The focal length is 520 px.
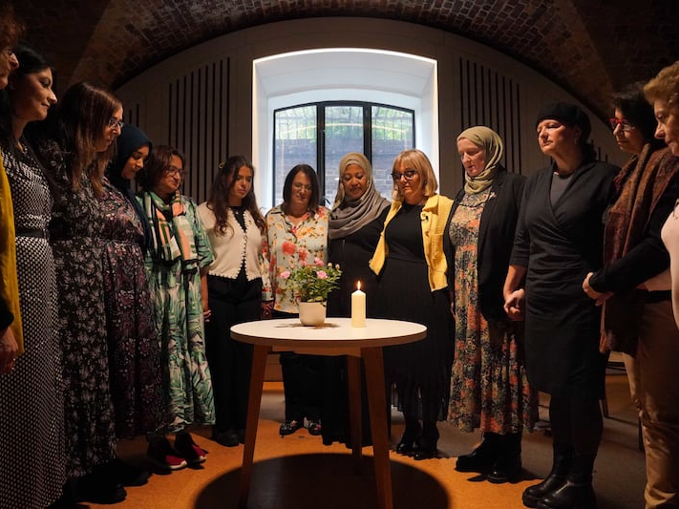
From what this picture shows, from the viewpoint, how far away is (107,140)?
215 cm

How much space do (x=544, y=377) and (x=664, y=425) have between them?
1.41ft

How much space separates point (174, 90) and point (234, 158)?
3141 mm

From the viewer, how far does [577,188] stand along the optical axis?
6.42 feet

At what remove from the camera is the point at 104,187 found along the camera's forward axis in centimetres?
229

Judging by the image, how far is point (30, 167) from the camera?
170 cm

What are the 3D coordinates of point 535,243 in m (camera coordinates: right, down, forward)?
(0.78, -0.04, 2.07)

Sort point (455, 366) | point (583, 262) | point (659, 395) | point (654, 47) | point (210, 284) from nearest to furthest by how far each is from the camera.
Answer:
point (659, 395) → point (583, 262) → point (455, 366) → point (210, 284) → point (654, 47)

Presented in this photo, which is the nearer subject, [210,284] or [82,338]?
[82,338]

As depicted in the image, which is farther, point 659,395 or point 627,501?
point 627,501

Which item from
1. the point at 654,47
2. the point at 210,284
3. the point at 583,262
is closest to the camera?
the point at 583,262

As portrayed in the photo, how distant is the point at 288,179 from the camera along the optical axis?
332 centimetres

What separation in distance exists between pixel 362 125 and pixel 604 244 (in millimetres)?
5192

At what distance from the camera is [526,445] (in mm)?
2959

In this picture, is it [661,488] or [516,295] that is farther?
[516,295]

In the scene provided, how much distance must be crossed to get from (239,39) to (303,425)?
4246 millimetres

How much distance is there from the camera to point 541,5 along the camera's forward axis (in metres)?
4.96

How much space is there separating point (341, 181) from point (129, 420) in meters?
1.70

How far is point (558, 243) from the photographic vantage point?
196cm

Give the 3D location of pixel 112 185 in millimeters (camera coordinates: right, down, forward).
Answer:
(-1020, -309, 2380)

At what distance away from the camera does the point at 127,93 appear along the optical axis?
5.74 m

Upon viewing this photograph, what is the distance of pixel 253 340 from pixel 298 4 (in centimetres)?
475

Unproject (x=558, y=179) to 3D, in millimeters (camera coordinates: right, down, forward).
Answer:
(876, -302, 2075)
